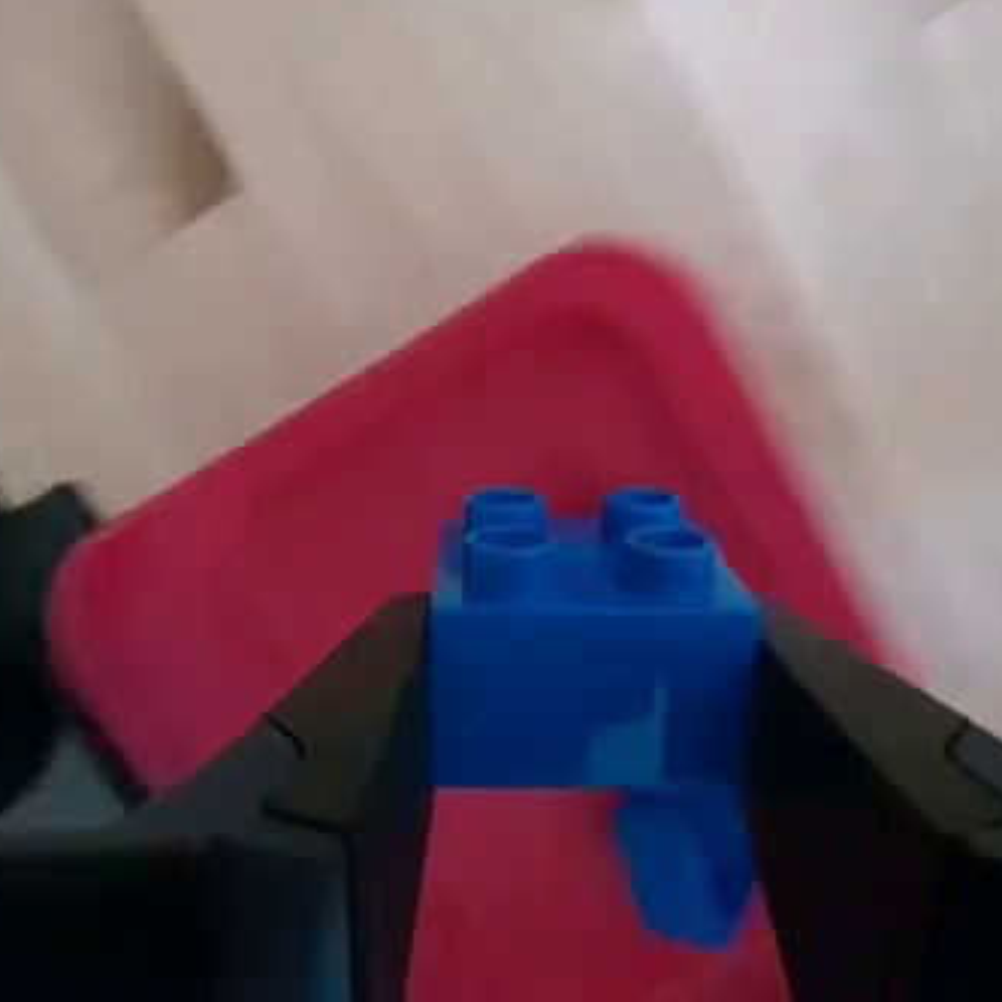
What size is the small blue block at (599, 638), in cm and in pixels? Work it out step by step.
Real size ≈ 3.1 cm
Endpoints: (430, 638), (756, 638)
Apparent size = 756 - 430 = 326 px
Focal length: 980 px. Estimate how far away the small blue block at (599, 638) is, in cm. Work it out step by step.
Depth = focal length · real size / apparent size = 980 · 3.1 / 326 = 9.3 cm
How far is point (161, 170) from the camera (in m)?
0.218
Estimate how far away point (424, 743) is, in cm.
8.5
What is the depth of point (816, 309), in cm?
21.5
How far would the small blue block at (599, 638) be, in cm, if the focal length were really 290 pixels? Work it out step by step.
Depth = focal length · real size / apparent size = 290 · 3.1 / 326 = 2.8 cm
